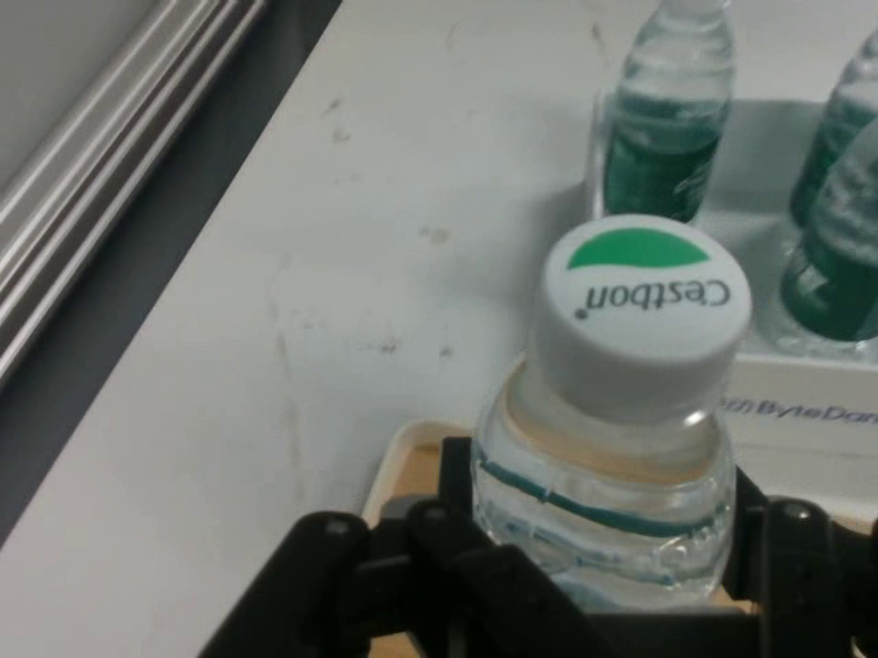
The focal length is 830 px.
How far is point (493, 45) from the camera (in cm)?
67.8
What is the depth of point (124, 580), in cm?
42.7
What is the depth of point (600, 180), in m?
0.467
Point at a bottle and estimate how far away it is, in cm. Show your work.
Pixel: (678, 74)
Endpoints: (614, 100), (726, 114)
Apparent size = √((726 − 614)² + (114 − 100)²) = 113 px
Actual size ≈ 5.9 cm
Depth = focal length × actual size / apparent size = 830 × 5.9 / 113 = 43.3 cm
